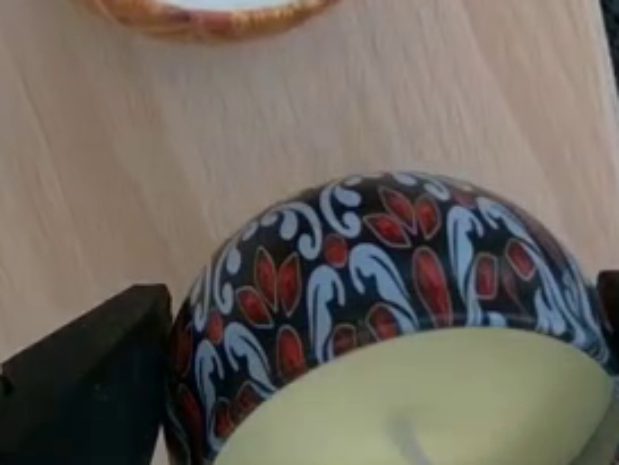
What distance separates the patterned candle tin at x=393, y=391 from the camera in cm? Number only.
=> 9.2
what is distance of point x=540, y=305 to the camera
(in cm) Number only.
=> 8.3
How far from the camera would you say point x=107, y=296 is in cm? Number only.
=> 13.6
Which one is closer to the lens, point x=506, y=48 or point x=538, y=286, in this image?
=> point x=538, y=286
Which is closer: point x=87, y=189, point x=236, y=17?
=> point x=236, y=17
Point x=91, y=98 is how far from the camera in cm? Number only.
=> 12.6
Next, the distance between the patterned candle tin at x=393, y=391 and point x=538, y=286. (in cm) Number only.
=> 2.2
